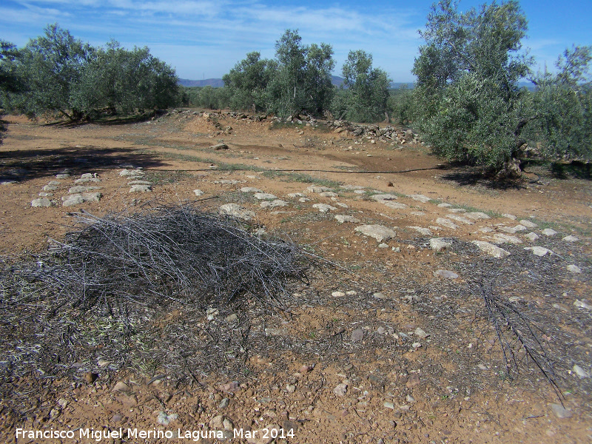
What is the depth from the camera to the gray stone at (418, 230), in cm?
558.2
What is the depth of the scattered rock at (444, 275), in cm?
430.5
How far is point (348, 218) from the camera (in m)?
5.719
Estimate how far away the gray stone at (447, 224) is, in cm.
616.0
